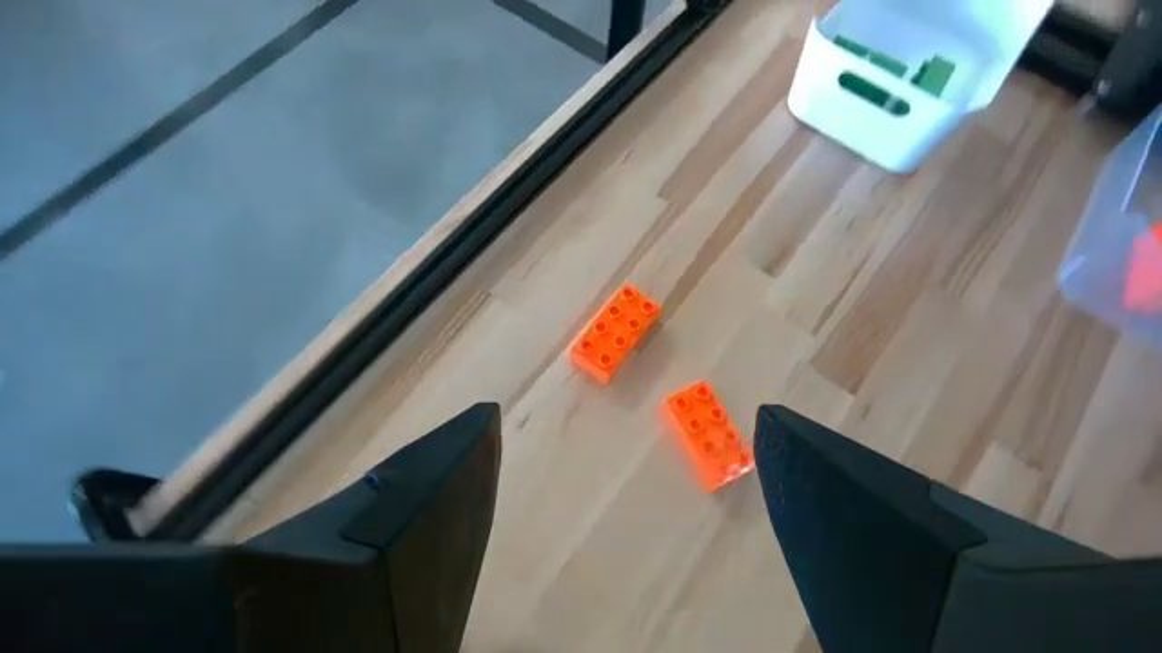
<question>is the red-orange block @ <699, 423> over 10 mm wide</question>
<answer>yes</answer>
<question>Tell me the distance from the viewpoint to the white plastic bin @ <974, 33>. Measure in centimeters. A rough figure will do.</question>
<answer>~51 cm</answer>
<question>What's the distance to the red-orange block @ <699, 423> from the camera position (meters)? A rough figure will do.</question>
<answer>~0.37 m</answer>
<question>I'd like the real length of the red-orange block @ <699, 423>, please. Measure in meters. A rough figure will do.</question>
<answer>~0.06 m</answer>
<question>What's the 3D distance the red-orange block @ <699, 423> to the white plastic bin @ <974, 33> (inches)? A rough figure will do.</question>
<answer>~17 in</answer>
